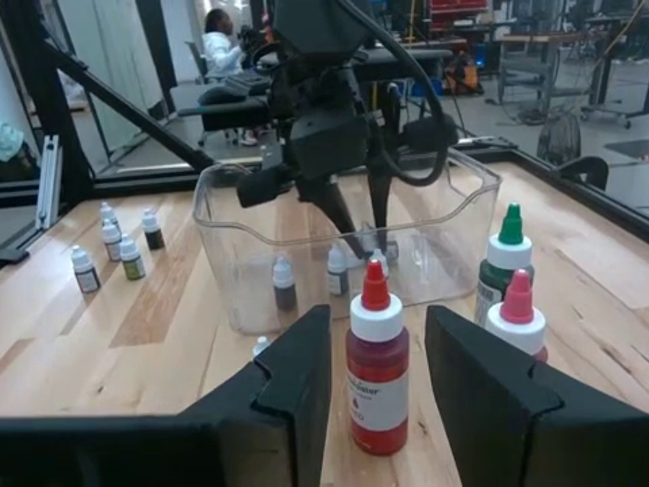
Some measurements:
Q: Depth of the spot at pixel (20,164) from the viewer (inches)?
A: Approximately 123.7 inches.
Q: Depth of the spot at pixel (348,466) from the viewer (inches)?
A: Approximately 10.1 inches.
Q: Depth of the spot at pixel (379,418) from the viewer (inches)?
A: Approximately 9.7 inches.
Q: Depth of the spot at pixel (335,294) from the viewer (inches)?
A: Approximately 13.7 inches.
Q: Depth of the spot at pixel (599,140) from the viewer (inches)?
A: Approximately 123.3 inches.
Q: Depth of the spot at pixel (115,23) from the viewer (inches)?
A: Approximately 155.4 inches.
